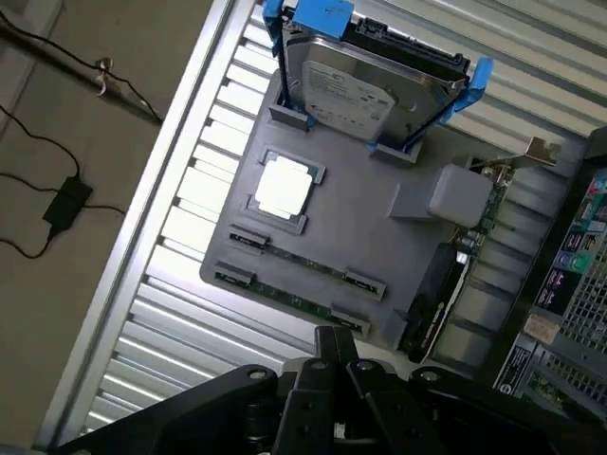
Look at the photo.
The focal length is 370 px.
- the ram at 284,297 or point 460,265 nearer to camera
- Point 460,265.
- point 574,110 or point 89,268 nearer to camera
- Point 574,110.
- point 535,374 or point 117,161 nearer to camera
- Point 535,374.
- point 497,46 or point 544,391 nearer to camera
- Point 544,391.
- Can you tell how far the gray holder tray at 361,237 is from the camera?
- Approximately 0.336 m.
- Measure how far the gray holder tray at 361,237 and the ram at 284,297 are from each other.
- Approximately 0.088 m.
